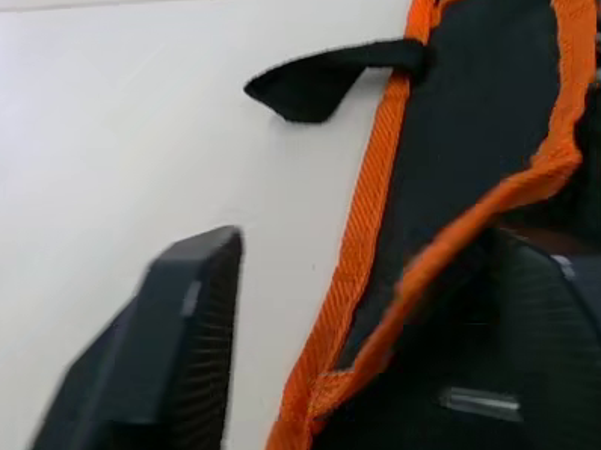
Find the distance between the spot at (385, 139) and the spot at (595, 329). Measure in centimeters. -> 9.9 centimetres
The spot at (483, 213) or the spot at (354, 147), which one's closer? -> The spot at (483, 213)
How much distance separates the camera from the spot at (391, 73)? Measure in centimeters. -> 17.1 centimetres
